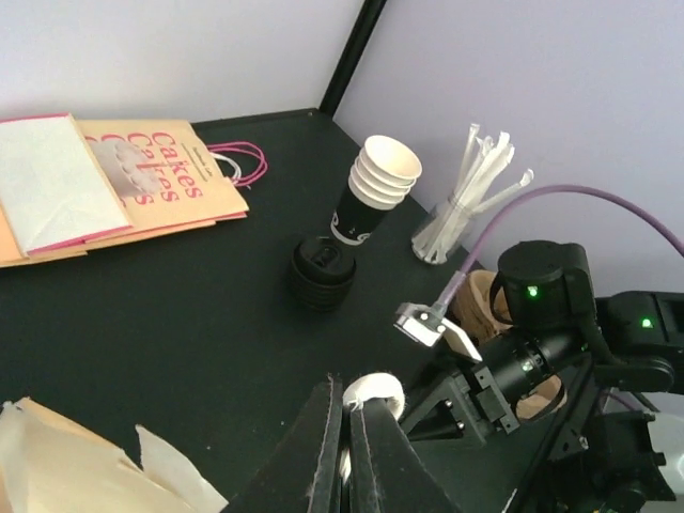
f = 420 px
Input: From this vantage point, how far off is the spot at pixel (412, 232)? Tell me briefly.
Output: Estimated at 758 mm.
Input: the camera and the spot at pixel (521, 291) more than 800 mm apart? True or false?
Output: false
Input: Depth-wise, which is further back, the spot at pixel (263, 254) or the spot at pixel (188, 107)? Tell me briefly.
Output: That's the spot at pixel (188, 107).
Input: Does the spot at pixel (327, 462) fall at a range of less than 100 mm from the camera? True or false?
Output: true
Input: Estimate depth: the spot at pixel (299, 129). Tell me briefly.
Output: Roughly 826 mm.
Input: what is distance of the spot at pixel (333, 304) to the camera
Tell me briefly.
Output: 553 mm from the camera.
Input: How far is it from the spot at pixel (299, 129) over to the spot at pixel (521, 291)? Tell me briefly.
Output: Estimated: 603 mm.
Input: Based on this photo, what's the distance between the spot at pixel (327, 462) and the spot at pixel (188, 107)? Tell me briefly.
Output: It's about 734 mm.
